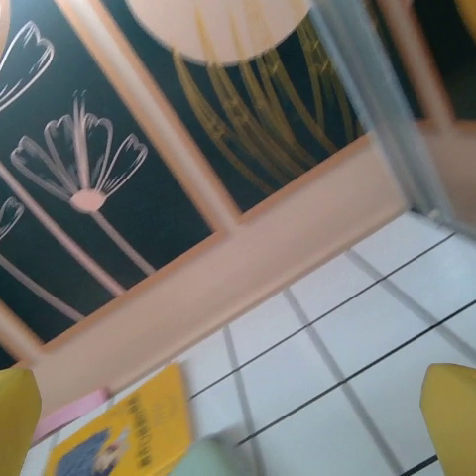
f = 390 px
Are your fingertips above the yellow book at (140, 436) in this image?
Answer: Yes.
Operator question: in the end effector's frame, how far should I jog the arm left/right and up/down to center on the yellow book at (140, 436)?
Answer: The alignment correction needed for the yellow book at (140, 436) in the gripper's frame is 3.7 inches left and 12.6 inches down.
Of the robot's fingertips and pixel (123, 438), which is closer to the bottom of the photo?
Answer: Pixel (123, 438) is closer to the bottom edge than the robot's fingertips.
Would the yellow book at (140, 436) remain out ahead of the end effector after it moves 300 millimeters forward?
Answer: no
